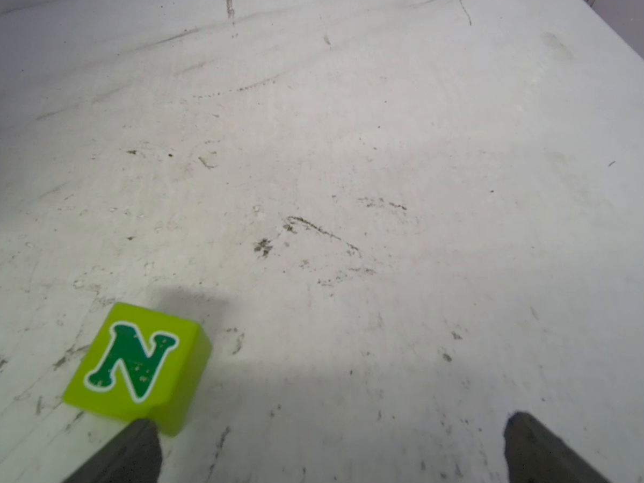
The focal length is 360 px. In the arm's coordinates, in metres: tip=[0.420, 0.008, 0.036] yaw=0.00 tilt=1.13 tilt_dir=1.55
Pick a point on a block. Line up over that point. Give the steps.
Block: at (138, 374)
Spot straight below the gripper: (327, 451)
Error right in the image: about -0.055 m
Error up in the image: about 0.014 m
Image right, in the arm's axes = (cos(yaw), sin(yaw)) = (cos(0.00), sin(0.00)) = (1.000, 0.000)
Image up, in the arm's axes = (-sin(yaw), cos(yaw)) = (0.000, 1.000)
Move = error right * image right + error up * image up = -0.055 * (1.000, 0.000) + 0.014 * (0.000, 1.000) = (-0.055, 0.014) m
Goal = tip + move = (0.420, 0.008) + (-0.055, 0.014) = (0.365, 0.022) m
Distance to move = sqrt((-0.055)^2 + 0.014^2) = 0.057 m
Lined up before the move (within 0.02 m)? 0.057 >= 0.02, so no
